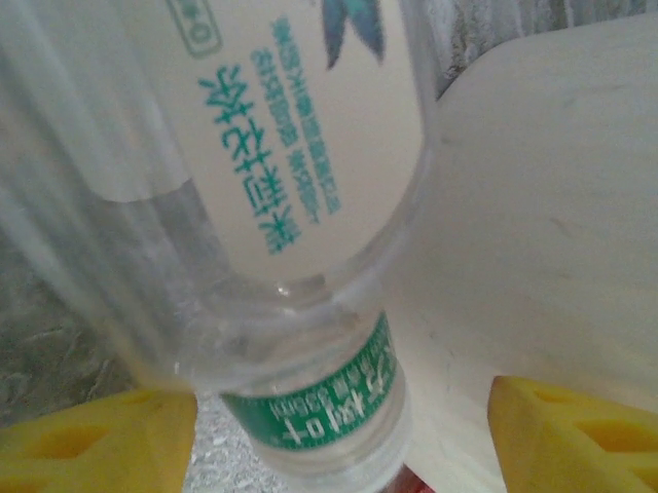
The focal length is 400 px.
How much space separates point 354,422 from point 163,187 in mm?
65

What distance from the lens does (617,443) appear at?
0.07 m

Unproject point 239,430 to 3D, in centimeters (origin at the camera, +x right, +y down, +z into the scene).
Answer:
(-2.9, 5.6, 12.2)

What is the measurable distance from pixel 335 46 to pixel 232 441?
0.386 feet

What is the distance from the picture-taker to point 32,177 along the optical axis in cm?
7.3

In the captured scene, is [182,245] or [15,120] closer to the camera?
[15,120]

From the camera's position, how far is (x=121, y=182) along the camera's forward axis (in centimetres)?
8.3

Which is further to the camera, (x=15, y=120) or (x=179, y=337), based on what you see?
(x=179, y=337)

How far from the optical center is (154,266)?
0.304 feet

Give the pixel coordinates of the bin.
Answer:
(555, 205)

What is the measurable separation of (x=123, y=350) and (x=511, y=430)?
86 millimetres

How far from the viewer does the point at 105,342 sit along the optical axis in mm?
89

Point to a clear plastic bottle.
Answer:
(299, 258)

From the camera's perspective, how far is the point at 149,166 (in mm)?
87

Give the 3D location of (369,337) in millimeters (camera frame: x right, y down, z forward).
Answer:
(6, 16, 73)

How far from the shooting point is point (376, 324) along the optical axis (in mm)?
75

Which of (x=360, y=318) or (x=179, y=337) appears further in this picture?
(x=179, y=337)

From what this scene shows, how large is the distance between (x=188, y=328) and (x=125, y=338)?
0.049ft

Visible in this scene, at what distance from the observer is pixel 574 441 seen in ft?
0.20
